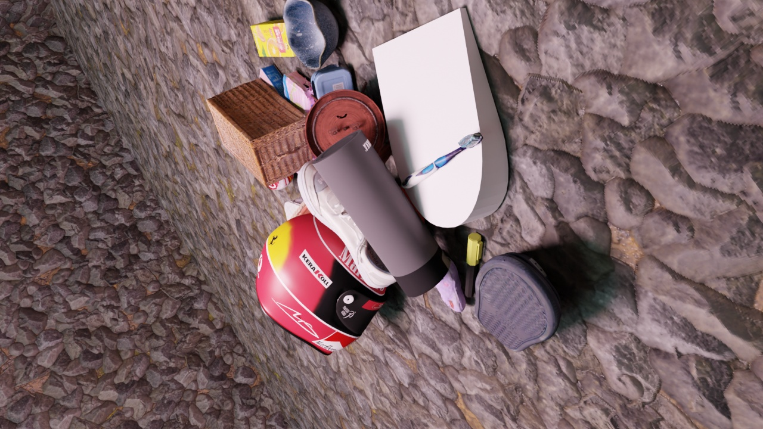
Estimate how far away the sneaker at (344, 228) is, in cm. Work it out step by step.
Opposite edges: (299, 170), (382, 287)
Physical size parallel to the image plane ~ 23.0 cm
Size in pixels = sqrt((382 - 299)**2 + (287 - 170)**2) = 143 px
Focal length ~ 550 px
Depth = focal length * physical size / size in pixels = 550 * 23.0 / 143 = 88.5 cm
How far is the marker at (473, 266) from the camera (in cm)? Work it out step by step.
Opposite edges: (474, 232), (469, 300)
Physical size parallel to the image plane ~ 10.2 cm
Size in pixels = sqrt((474 - 469)**2 + (300 - 232)**2) = 68 px
Depth = focal length * physical size / size in pixels = 550 * 10.2 / 68 = 82.5 cm
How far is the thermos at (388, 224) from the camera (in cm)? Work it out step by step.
Opposite edges: (334, 143), (434, 287)
Physical size parallel to the image plane ~ 25.0 cm
Size in pixels = sqrt((434 - 334)**2 + (287 - 143)**2) = 175 px
Depth = focal length * physical size / size in pixels = 550 * 25.0 / 175 = 78.6 cm
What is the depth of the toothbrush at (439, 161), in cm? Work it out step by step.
Opposite edges: (402, 186), (481, 134)
Physical size parallel to the image plane ~ 12.0 cm
Size in pixels = sqrt((481 - 402)**2 + (186 - 134)**2) = 95 px
Depth = focal length * physical size / size in pixels = 550 * 12.0 / 95 = 69.5 cm
